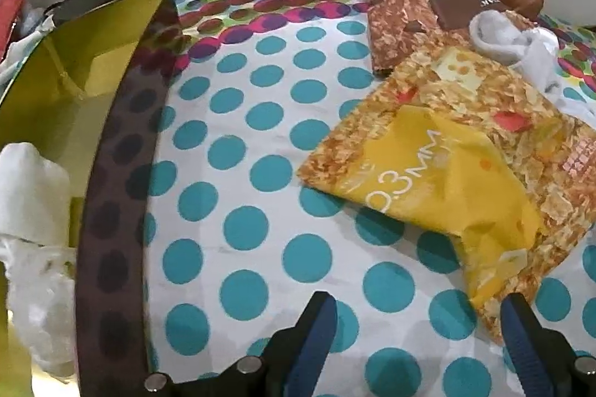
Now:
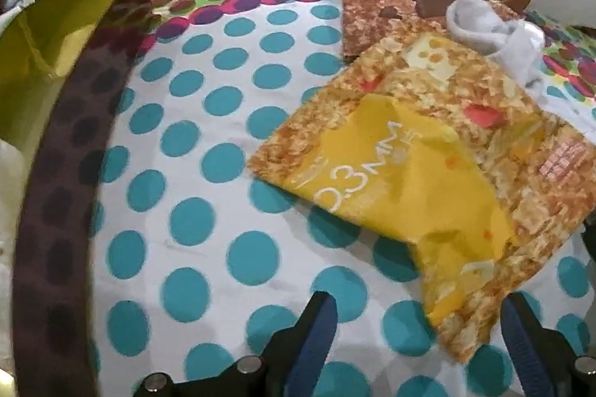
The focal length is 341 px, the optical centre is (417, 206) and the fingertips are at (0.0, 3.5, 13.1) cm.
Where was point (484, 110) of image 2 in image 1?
[511, 116]
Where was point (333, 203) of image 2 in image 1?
[383, 204]
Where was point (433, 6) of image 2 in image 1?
[454, 19]
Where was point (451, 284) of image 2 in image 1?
[490, 271]
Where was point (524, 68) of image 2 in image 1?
[543, 76]
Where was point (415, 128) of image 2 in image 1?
[452, 135]
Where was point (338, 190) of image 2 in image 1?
[386, 192]
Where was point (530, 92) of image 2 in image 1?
[549, 97]
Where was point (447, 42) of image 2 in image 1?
[473, 56]
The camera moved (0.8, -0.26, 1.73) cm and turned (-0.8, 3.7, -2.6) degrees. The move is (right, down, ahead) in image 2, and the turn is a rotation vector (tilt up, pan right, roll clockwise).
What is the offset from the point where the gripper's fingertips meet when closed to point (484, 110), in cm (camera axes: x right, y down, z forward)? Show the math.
In image 1: (511, 116)
Lens distortion: small
With the camera's turn undone = (511, 116) rotated by (0.8, -3.7, 2.6) degrees = (492, 116)
Parallax in x = 492 - 484 = 8 px, too small to triangulate
Depth: about 13.3 cm
Right of the camera: about 2.7 cm
Down from the camera: about -3.9 cm
Offset = (right, down, depth) - fingertips = (2.7, -3.9, 13.3) - (0.0, 3.5, 13.1) = (2.7, -7.4, 0.2) cm
Between the fingers? no
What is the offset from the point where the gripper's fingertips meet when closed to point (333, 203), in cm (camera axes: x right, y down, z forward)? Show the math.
In image 1: (383, 204)
Lens distortion: small
With the camera's turn undone = (383, 204) rotated by (0.8, -3.7, 2.6) degrees = (361, 197)
Parallax in x = 361 - 333 = 28 px
Pixels from centre = 361 - 417 = -56 px
Depth = (focal length * move right - pixels from centre * move ahead) / parallax = (341 * 0.8 - (-56) * 1.73) / 28 = (272.8 - (-96.88)) / 28 = 369.68 / 28 = 13.2 cm
Right of the camera = (x - centre x) * depth / focal length = (333 - 417) * 13.2 / 341 = -3.3 cm
Down from the camera = (y - centre y) * depth / focal length = (203 - 206) * 13.2 / 341 = -0.1 cm
Offset = (right, down, depth) - fingertips = (-3.3, -0.1, 13.2) - (0.0, 3.5, 13.1) = (-3.3, -3.6, 0.1) cm
Between the fingers? no
